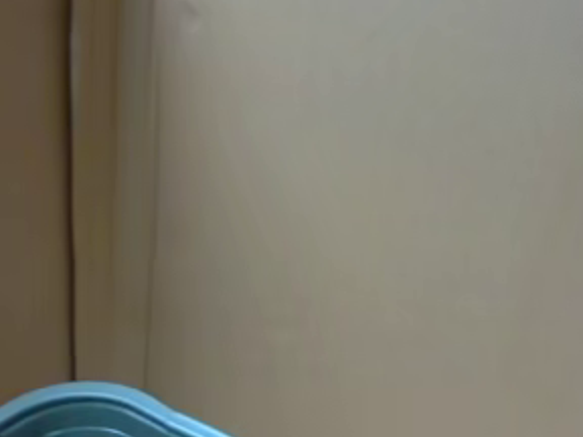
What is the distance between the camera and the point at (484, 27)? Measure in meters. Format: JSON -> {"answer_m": 0.540}
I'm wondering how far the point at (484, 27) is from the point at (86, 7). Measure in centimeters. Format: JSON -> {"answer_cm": 37.1}
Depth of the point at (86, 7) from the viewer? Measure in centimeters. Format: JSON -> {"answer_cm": 64.4}
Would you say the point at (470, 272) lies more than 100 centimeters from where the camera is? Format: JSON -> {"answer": false}
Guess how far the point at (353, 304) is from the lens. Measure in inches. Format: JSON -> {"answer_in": 26.6}
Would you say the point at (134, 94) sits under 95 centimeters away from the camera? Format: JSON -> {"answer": true}
